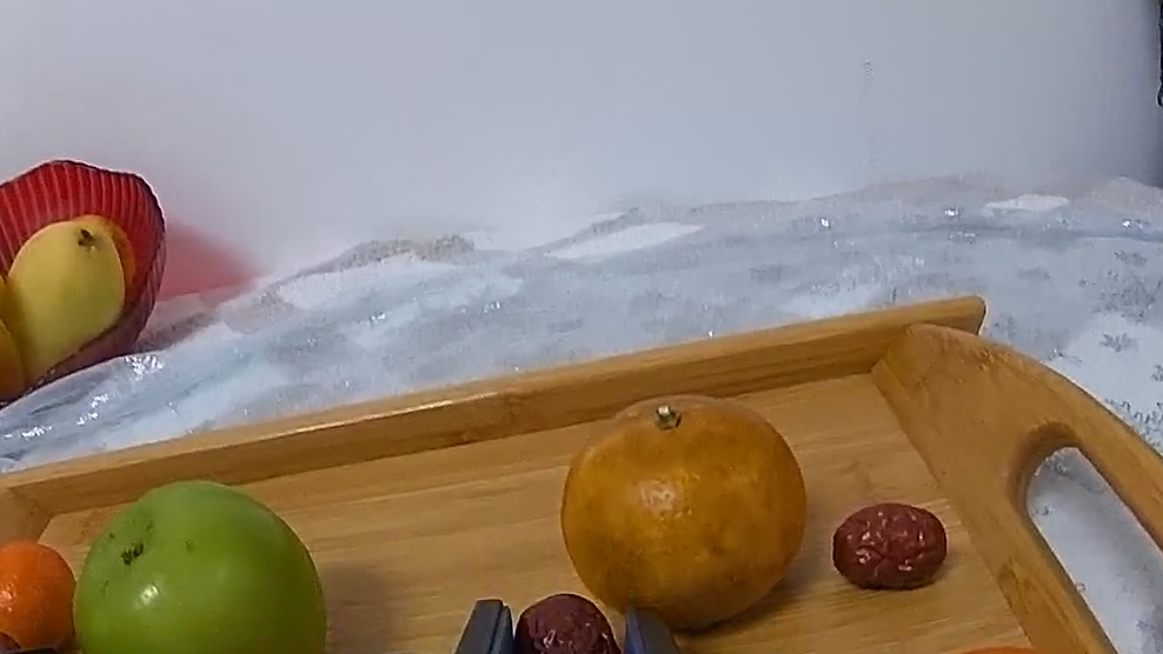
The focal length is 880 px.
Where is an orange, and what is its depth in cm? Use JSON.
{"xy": [686, 501], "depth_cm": 17.5}
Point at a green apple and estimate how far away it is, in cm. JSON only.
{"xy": [197, 586], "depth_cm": 16.5}
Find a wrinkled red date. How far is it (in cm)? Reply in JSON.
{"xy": [883, 544], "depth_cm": 18.7}
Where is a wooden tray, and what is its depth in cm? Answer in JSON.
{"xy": [425, 506], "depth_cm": 25.8}
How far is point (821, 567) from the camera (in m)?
0.204
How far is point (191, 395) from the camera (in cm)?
38.5
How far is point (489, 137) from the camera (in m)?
0.578
